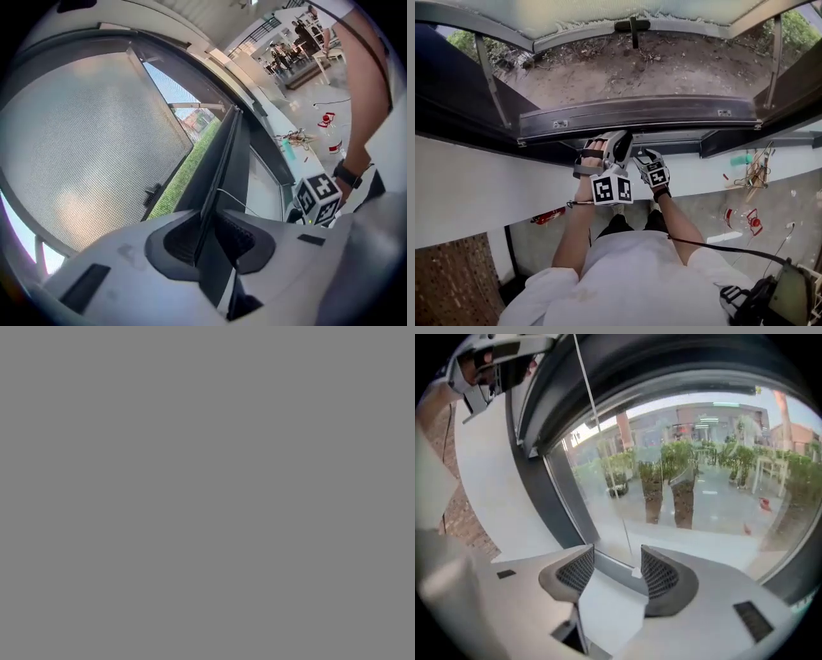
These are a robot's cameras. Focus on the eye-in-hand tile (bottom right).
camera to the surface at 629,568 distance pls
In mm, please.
373 mm.
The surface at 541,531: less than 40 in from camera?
Yes.
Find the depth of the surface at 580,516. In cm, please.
45.6 cm.
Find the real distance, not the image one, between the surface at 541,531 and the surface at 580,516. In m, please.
0.218 m.
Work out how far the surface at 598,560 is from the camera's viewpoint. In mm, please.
464 mm.
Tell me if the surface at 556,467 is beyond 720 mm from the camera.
No.
